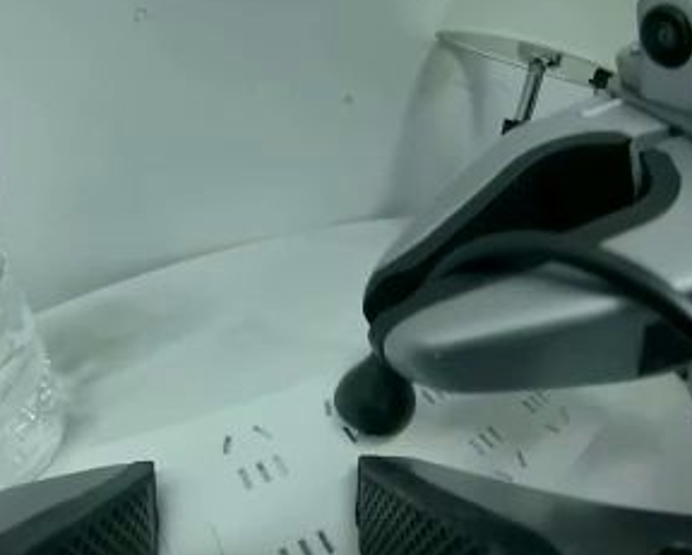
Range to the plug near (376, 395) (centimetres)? about 11 cm
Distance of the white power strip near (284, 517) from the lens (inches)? about 4 in
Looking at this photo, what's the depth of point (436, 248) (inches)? about 4 in
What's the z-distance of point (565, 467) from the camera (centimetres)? about 12 cm
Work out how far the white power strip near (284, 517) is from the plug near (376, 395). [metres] about 0.05 m
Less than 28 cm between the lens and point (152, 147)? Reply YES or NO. YES
